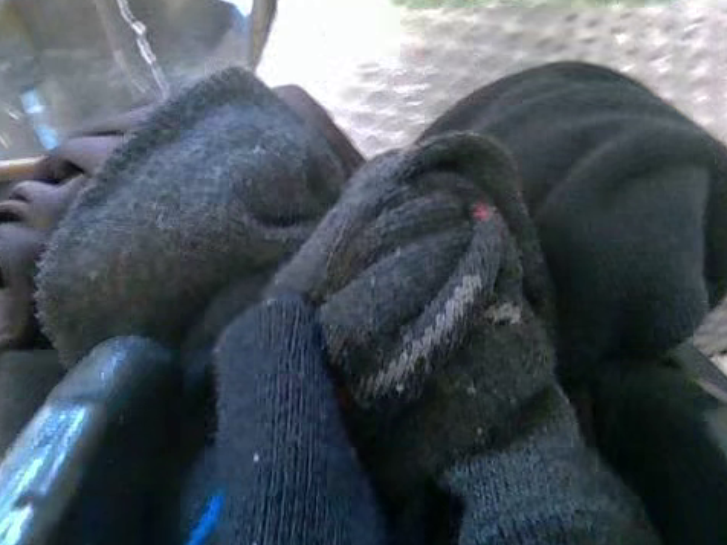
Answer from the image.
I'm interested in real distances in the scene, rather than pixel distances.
Input: How long would a straight line from the point at [720, 116] to the point at [628, 422] be?
Output: 5.2 inches.
Input: How far does the camera sit from the point at [112, 434]?
Output: 2.8 inches.
Input: Find the depth of the point at [310, 209].
Output: 4.3 inches.
Input: Is it more than 1 inch from the camera to the point at [558, 422]? Write 1 for yes and 0 for no.
Output: 1
